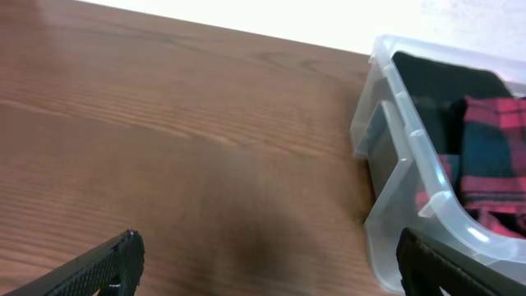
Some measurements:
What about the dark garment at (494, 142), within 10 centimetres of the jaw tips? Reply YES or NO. NO
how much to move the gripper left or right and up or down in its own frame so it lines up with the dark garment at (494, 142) right 19.3 centimetres, then down 2.0 centimetres
